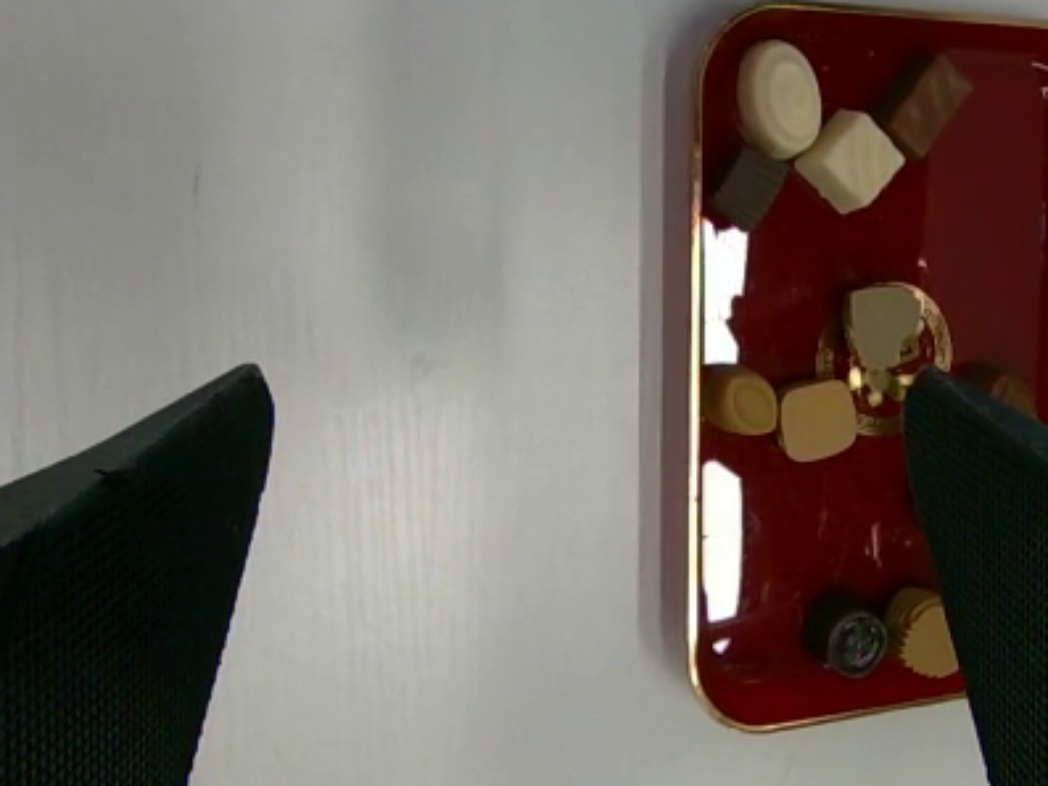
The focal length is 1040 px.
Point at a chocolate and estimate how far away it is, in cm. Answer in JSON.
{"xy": [927, 96], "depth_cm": 34.9}
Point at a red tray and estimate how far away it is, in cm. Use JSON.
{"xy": [996, 225], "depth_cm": 37.8}
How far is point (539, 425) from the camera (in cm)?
33.1
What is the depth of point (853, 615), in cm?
35.2
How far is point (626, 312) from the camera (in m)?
0.338
